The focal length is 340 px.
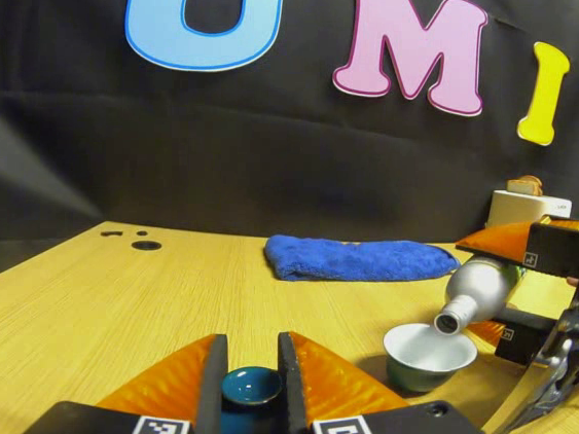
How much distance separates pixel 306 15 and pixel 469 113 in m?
0.42

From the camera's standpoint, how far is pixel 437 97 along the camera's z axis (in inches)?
23.79

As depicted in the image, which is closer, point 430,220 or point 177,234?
point 177,234

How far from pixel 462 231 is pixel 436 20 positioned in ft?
1.87

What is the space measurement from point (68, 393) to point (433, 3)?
0.90 metres

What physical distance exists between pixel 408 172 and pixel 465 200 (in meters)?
0.19

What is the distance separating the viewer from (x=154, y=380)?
3.76 inches

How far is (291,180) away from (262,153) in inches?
3.28

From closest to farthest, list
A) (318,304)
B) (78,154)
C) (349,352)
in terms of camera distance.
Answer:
(349,352) → (318,304) → (78,154)

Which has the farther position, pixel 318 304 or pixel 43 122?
pixel 43 122

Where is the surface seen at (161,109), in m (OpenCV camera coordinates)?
(-0.232, -0.223, 0.541)

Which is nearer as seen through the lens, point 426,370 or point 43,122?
point 426,370

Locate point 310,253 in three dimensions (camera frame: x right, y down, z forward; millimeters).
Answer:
(35, 69, 541)

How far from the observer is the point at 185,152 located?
1.927 ft

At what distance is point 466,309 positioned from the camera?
0.700ft

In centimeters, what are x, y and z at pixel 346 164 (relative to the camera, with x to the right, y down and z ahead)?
(11.5, -11.8, 64.3)

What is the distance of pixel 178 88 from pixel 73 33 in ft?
0.84

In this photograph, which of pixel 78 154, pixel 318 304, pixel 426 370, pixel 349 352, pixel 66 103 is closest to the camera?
pixel 426 370

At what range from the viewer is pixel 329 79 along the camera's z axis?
568 millimetres

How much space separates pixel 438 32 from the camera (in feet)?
1.82

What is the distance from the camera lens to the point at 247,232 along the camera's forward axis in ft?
2.23

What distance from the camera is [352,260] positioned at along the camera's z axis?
52.2 cm

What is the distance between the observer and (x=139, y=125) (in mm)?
547
